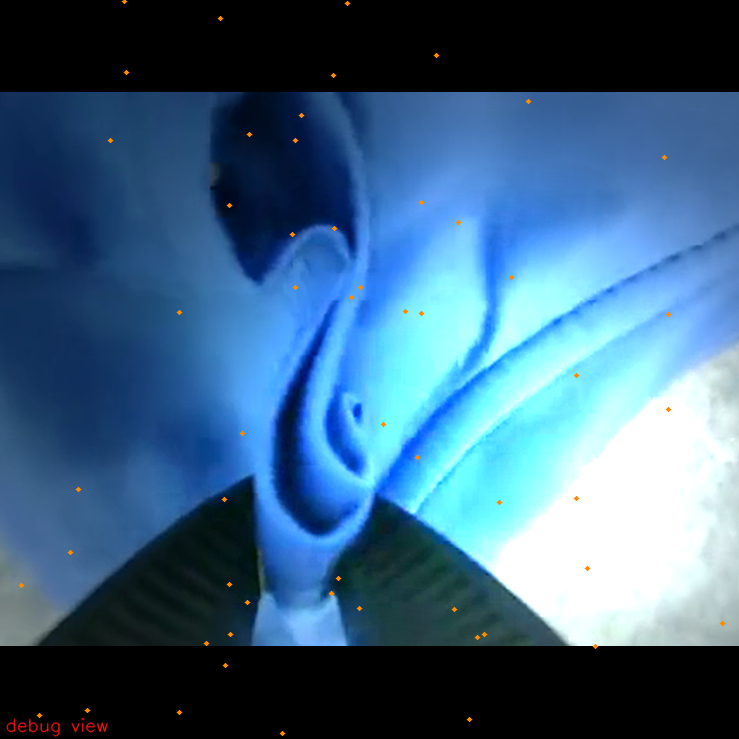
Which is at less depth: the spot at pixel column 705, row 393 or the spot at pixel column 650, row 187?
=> Pretty sure it's the spot at pixel column 650, row 187.
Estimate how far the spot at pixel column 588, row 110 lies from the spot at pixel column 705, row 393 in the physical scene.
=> I'd say 6.0 cm.
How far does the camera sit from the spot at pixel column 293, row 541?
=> It's 11.5 cm away.
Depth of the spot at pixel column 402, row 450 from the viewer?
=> 13.3 cm or so.
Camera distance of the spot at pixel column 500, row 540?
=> Somewhere near 14.1 cm.
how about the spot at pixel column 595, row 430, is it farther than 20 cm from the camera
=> no
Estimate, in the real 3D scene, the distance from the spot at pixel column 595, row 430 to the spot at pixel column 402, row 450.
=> Looks like 3.4 cm.
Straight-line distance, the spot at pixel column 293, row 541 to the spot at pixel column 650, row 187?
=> Best guess: 7.6 cm.
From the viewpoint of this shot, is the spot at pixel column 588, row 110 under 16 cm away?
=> yes
